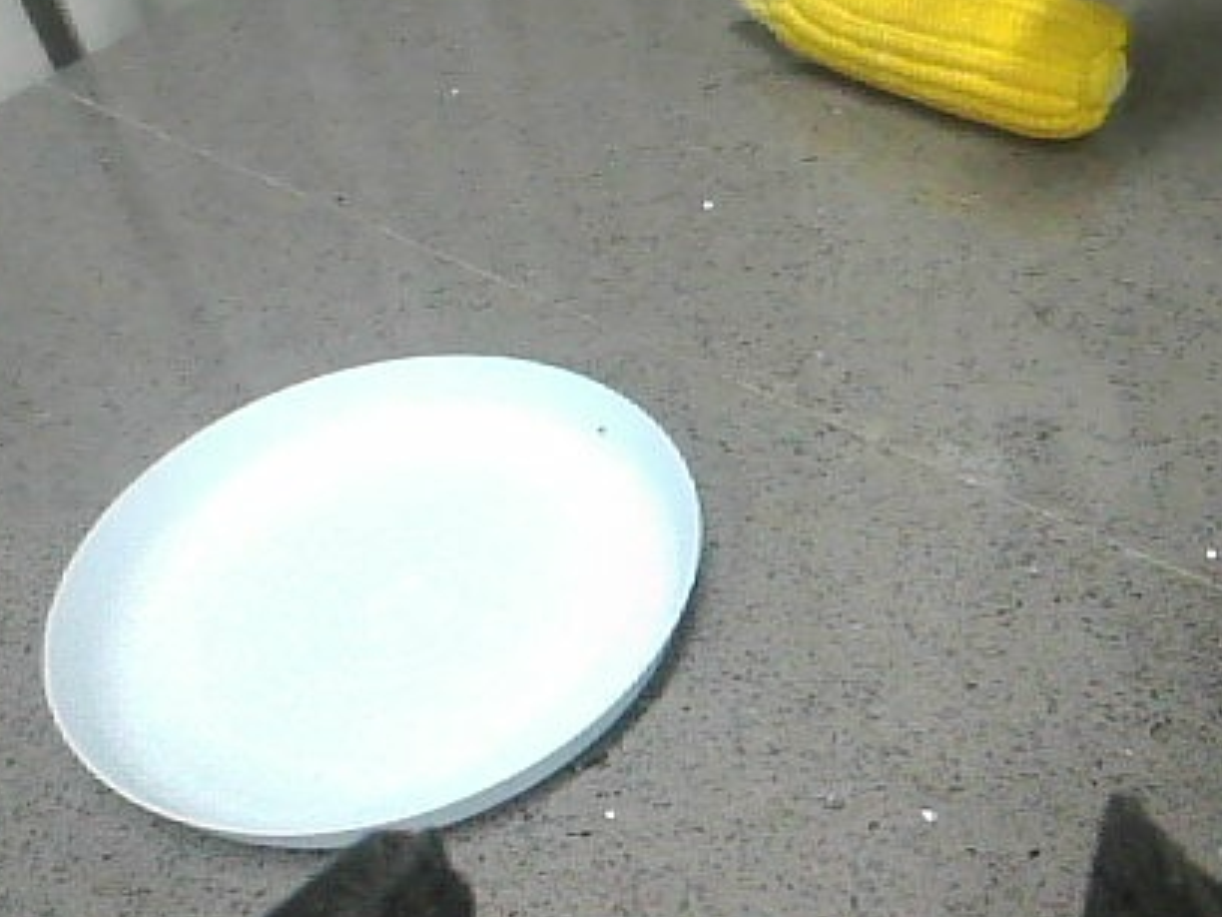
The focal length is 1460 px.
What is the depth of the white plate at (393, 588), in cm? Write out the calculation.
True span: about 18.0 cm
Edge pixels: (47, 666), (699, 535)
Apparent span = sqrt((699 - 47)^2 + (666 - 535)^2) = 665 px
Distance from the camera = focal length * true span / apparent span = 1460 * 18.0 / 665 = 39.5 cm
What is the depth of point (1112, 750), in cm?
37.3
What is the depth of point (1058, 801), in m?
0.365
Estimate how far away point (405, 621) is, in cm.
42.5
